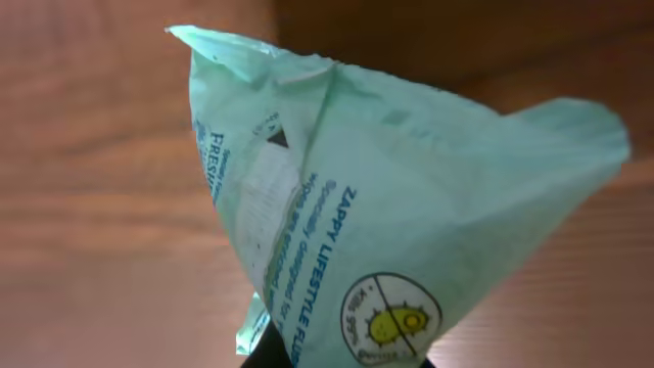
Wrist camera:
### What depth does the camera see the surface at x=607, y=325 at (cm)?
12.9 cm

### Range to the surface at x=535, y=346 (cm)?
13.8 cm

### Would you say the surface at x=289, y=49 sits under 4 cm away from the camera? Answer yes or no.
no

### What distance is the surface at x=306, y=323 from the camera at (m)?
0.065 m

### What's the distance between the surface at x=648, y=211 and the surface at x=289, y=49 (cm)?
13.2 cm

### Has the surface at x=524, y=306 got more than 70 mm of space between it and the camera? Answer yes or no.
yes

